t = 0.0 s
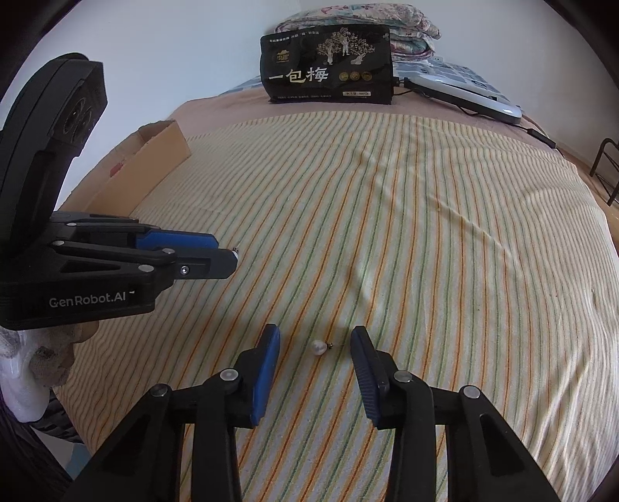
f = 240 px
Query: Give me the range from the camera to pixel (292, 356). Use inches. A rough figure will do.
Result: Approximately 5 in.
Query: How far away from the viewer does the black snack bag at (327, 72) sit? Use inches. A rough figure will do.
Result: Approximately 12 in.
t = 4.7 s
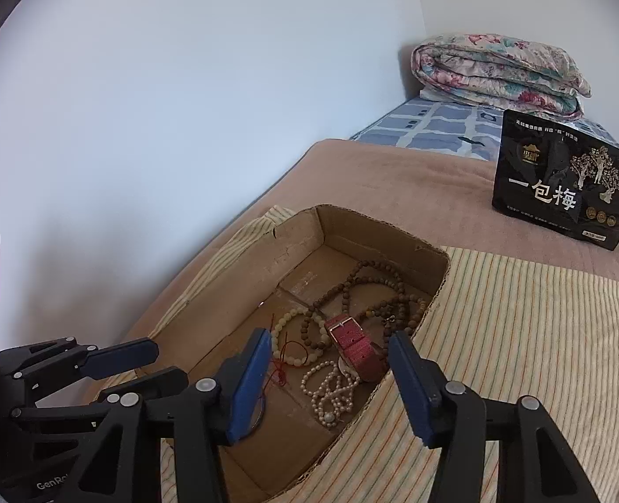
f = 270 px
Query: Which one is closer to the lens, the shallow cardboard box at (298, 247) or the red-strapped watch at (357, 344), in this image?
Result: The red-strapped watch.
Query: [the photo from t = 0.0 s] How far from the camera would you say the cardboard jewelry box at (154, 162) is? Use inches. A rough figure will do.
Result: Approximately 10 in.
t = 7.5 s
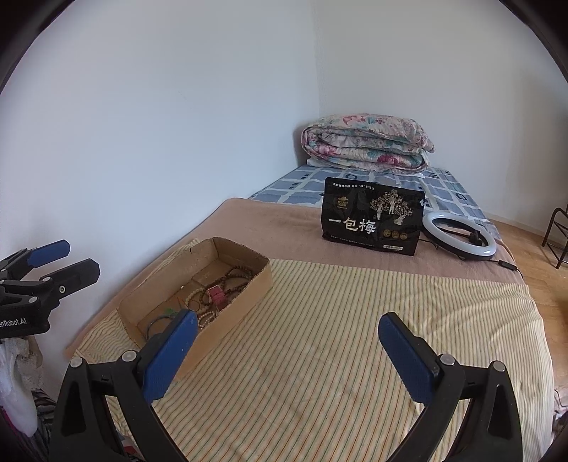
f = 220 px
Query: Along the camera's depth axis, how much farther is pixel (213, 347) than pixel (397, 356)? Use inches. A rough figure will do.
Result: Approximately 9 in.
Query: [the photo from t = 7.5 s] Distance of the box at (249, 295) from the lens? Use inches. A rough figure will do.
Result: Approximately 13 in.
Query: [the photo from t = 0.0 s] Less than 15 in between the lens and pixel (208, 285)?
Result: Yes.
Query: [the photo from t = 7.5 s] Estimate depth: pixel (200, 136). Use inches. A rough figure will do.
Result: Approximately 23 in.
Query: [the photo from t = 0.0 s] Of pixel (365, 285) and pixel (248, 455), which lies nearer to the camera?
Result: Pixel (248, 455).
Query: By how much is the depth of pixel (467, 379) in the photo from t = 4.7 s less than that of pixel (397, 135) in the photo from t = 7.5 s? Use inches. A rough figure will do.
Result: 28 in.
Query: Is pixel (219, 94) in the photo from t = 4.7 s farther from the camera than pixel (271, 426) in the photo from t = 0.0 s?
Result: Yes.
